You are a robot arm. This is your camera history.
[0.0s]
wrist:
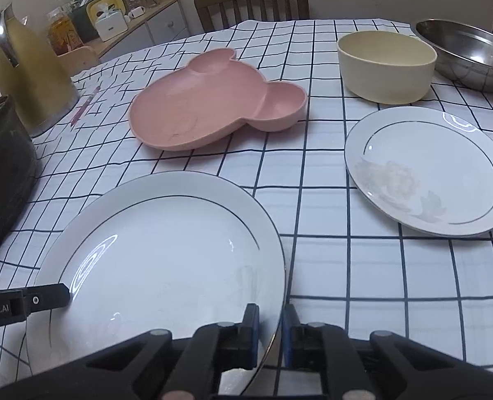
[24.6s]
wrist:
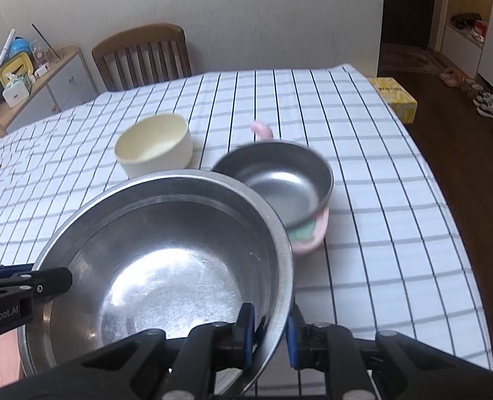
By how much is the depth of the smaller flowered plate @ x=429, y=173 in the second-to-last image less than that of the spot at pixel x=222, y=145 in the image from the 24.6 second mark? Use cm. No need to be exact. 24 centimeters
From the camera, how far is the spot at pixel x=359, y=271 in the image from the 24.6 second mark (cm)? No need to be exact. 29 centimeters
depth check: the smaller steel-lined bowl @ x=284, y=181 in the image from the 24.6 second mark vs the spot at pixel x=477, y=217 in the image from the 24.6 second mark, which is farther The spot at pixel x=477, y=217 in the image from the 24.6 second mark
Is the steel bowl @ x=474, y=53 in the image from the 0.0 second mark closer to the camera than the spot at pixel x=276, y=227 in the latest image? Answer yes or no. No
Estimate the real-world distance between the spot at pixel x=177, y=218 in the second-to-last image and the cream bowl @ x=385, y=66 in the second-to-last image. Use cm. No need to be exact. 23 centimeters
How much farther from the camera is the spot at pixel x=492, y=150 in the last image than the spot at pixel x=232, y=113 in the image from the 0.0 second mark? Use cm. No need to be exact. 108 centimeters
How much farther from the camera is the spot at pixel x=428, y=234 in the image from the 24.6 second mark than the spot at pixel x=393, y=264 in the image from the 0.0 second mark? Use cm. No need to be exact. 12 centimeters
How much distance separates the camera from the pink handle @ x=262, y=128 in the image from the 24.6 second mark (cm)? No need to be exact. 35 centimeters
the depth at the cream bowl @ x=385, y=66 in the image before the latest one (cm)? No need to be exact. 25 centimeters
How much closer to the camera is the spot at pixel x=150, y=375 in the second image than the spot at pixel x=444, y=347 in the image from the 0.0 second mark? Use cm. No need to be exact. 7 centimeters
